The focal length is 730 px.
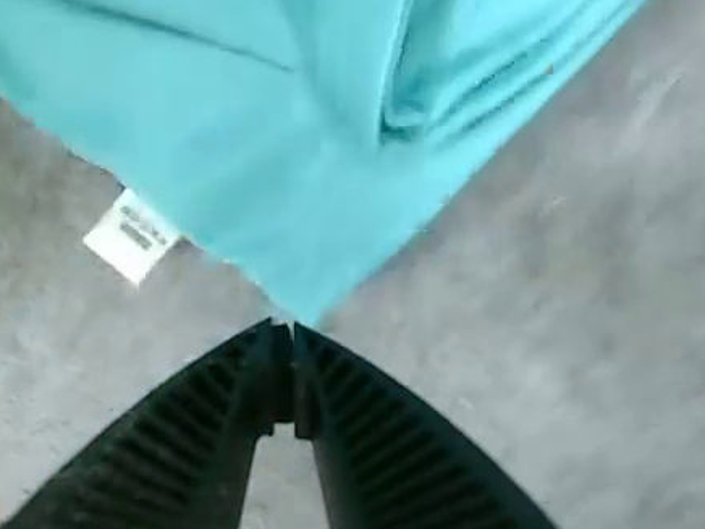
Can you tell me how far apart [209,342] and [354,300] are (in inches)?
1.72

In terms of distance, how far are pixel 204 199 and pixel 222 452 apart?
8.5 centimetres

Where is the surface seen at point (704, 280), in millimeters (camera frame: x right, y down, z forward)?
(82, 4, 175)

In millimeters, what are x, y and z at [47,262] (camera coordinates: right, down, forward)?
(-79, 0, 189)

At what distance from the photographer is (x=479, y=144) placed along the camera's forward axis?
156 mm

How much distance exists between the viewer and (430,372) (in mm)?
199

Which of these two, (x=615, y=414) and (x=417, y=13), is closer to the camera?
(x=417, y=13)

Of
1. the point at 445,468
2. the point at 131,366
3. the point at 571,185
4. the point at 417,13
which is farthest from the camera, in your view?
the point at 131,366

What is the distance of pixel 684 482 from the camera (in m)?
0.21

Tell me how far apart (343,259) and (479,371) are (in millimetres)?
51

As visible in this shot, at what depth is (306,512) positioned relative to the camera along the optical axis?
9.42 inches

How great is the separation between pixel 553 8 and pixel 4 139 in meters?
0.12

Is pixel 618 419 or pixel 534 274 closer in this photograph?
pixel 534 274

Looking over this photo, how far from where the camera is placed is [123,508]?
0.09 metres

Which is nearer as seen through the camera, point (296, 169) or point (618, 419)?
point (296, 169)

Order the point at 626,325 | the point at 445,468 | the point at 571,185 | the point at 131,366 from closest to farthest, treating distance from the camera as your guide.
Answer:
the point at 445,468
the point at 571,185
the point at 626,325
the point at 131,366

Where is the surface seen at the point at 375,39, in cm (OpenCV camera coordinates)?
(0.5, -4.4, 14.3)

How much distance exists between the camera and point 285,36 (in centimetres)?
14.8

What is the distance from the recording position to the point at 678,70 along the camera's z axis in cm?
14.6

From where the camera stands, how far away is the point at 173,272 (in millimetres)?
188

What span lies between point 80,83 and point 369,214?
0.07 metres

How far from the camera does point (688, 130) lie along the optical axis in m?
0.15

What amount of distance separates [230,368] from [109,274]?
3.37 inches
